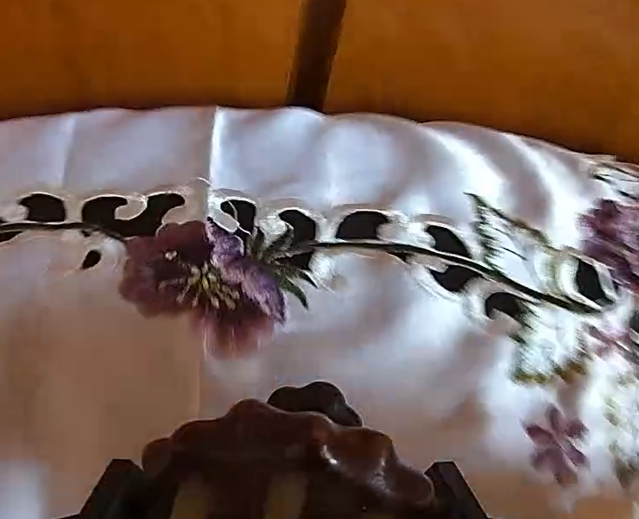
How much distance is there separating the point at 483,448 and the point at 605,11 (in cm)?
27.8

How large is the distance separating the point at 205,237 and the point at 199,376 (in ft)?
0.185

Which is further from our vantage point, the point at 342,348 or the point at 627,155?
the point at 627,155

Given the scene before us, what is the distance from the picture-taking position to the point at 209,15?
253 millimetres

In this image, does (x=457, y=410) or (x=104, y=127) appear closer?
(x=457, y=410)

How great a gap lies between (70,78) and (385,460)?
266mm

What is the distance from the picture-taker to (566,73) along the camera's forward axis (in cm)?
31.2

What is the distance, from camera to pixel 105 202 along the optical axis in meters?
0.196

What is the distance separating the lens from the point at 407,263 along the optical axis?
0.682 feet

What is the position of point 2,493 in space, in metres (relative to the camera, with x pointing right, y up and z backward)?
(-0.090, -0.065, -0.121)

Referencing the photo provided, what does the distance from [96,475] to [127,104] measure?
8.62 inches

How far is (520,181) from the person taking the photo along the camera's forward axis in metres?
0.259

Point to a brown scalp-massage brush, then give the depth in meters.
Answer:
(285, 461), 0.084 meters

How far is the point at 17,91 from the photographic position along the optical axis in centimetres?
25.6

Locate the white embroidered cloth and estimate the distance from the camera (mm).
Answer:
(9, 382), 142 mm

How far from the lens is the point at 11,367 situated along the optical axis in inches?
5.74

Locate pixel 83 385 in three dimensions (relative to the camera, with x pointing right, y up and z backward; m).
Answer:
(-0.072, -0.038, -0.148)

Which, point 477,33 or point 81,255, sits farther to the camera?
point 477,33

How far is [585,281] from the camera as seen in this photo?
0.227 meters
